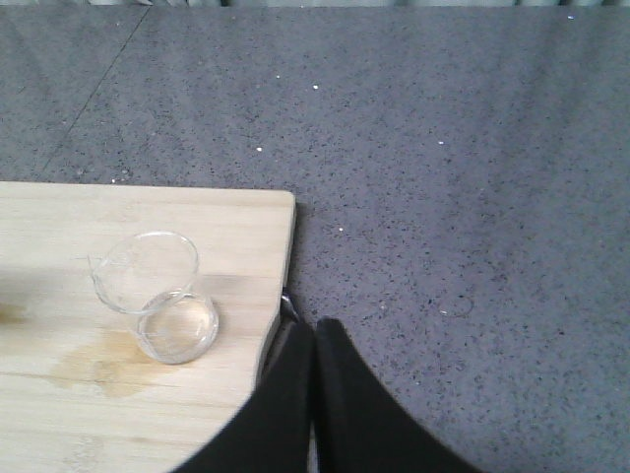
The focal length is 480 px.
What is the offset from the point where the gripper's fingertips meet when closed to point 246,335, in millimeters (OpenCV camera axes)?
(-42, 31, 159)

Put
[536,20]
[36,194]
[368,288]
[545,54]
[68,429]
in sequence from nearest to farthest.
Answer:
[68,429] → [368,288] → [36,194] → [545,54] → [536,20]

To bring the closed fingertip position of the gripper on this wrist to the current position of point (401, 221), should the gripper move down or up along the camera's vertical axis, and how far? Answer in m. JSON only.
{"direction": "up", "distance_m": 0.035}

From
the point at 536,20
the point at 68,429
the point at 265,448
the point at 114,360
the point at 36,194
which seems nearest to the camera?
the point at 265,448

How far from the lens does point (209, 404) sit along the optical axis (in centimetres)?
25.0

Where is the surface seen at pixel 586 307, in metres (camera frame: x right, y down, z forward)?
(0.166, 0.051, 0.301)

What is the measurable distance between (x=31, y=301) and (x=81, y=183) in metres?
0.124

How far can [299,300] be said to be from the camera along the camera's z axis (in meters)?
0.312

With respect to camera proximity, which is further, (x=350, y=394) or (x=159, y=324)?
(x=159, y=324)

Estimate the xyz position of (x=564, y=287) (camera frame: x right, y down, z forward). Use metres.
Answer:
(0.158, 0.039, 0.312)

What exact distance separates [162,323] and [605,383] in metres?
0.252

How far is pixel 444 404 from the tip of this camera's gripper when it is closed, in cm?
17.6

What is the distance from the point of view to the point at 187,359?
0.877ft

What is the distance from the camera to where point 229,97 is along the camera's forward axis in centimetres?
46.2

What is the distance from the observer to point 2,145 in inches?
16.73

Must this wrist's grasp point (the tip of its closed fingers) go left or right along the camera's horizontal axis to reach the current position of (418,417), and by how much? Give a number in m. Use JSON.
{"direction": "right", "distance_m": 0.053}

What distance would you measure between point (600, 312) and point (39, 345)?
0.333 metres

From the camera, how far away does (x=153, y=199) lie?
0.350 metres

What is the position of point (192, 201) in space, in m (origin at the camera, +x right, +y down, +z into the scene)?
(-0.091, -0.018, 0.347)

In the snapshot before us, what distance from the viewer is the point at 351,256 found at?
0.333m

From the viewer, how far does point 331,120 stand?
0.434 meters

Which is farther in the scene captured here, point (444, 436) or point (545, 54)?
point (545, 54)

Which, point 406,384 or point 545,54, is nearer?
point 406,384

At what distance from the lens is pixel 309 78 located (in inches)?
18.87

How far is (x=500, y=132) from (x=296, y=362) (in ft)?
1.232

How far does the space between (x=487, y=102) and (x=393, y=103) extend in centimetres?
8.6

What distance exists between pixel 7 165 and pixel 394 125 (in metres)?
0.330
